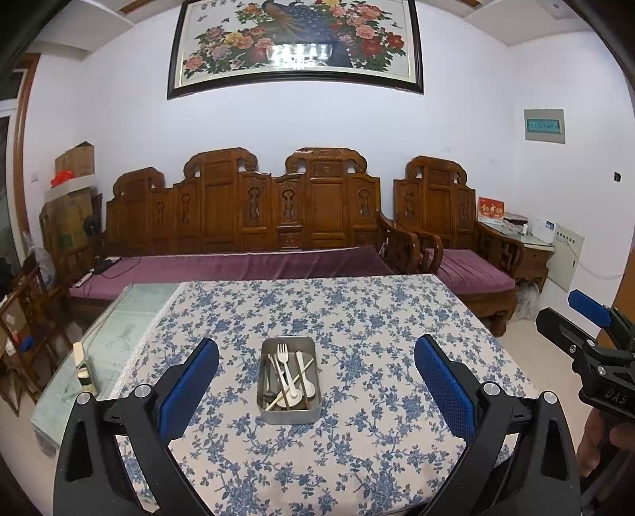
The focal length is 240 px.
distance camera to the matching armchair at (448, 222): 1.58m
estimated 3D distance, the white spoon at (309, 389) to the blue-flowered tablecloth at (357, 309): 0.35m
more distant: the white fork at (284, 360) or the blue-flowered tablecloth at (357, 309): the blue-flowered tablecloth
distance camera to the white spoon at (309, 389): 0.47m
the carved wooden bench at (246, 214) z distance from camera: 1.49m
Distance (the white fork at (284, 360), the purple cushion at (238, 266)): 0.88m
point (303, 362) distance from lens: 0.55m
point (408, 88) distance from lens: 1.26m
